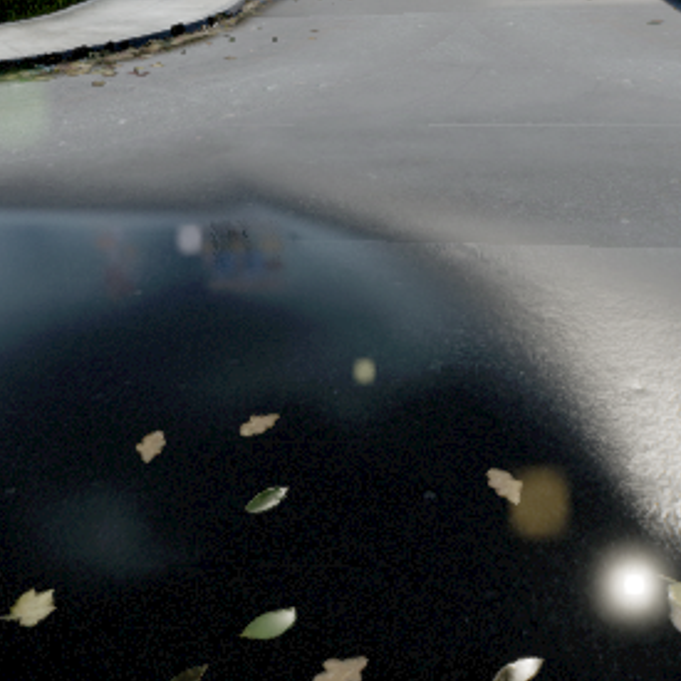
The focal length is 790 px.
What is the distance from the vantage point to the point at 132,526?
2914 mm

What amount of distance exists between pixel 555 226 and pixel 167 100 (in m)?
4.91

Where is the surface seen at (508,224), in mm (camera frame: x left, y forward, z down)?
(-1085, 5232, -771)

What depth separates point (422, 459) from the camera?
3224mm

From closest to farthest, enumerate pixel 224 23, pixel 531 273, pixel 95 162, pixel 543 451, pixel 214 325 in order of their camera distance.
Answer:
pixel 543 451 < pixel 214 325 < pixel 531 273 < pixel 95 162 < pixel 224 23

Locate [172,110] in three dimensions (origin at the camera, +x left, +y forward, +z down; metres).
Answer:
(1.75, 7.99, -2.39)

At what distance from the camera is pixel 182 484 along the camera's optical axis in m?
3.11

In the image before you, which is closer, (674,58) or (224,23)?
(674,58)

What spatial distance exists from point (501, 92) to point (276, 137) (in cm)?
256

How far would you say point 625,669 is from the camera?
241 centimetres

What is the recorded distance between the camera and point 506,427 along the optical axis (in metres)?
3.40

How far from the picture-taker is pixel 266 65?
9.65 m

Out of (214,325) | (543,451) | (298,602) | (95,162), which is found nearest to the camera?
(298,602)

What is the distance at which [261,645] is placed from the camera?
97.5 inches

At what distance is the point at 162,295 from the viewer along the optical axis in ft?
14.7

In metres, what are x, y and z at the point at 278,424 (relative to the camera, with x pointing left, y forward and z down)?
(0.28, 3.43, 0.36)

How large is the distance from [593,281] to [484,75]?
501 cm

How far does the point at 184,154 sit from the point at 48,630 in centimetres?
491

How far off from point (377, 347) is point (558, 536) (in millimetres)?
1397

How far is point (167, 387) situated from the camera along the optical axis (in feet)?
12.1

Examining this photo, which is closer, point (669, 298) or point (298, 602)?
point (298, 602)

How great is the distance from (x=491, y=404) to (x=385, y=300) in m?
1.06

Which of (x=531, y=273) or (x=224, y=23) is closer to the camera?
(x=531, y=273)
